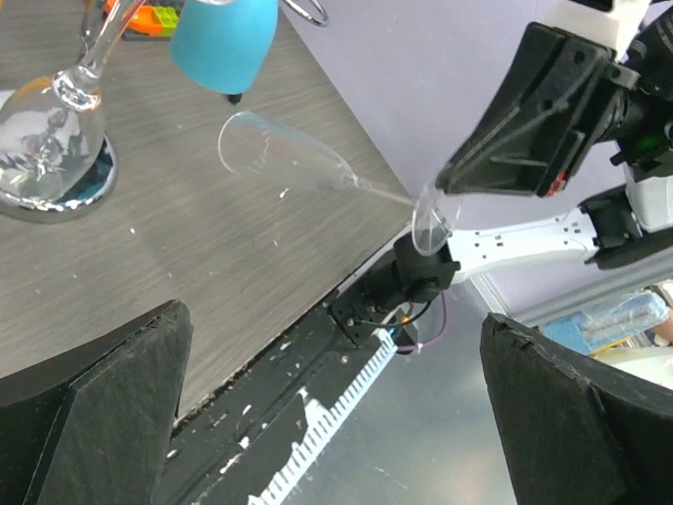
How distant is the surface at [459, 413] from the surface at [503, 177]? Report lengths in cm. 51.9 centimeters.
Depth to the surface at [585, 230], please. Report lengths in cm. 59.7 centimeters.
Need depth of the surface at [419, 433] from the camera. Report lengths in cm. 66.1 centimeters.
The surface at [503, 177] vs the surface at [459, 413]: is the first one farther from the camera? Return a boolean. False
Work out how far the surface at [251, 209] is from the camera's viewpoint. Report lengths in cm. 64.2 centimeters.
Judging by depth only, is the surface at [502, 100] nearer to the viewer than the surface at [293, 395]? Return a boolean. True
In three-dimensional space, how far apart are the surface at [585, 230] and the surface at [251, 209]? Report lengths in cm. 43.2 centimeters.
